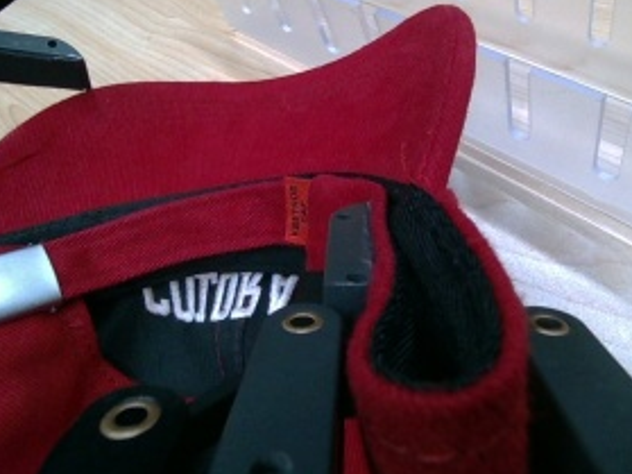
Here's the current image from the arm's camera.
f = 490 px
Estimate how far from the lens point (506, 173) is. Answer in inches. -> 9.1 inches
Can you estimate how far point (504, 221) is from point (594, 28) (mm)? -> 100 millimeters
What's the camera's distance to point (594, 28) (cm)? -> 21.6 centimeters
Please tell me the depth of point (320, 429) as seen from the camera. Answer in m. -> 0.054 meters
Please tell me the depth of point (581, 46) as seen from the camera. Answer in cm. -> 22.7 centimeters
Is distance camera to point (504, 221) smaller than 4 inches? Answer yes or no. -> no
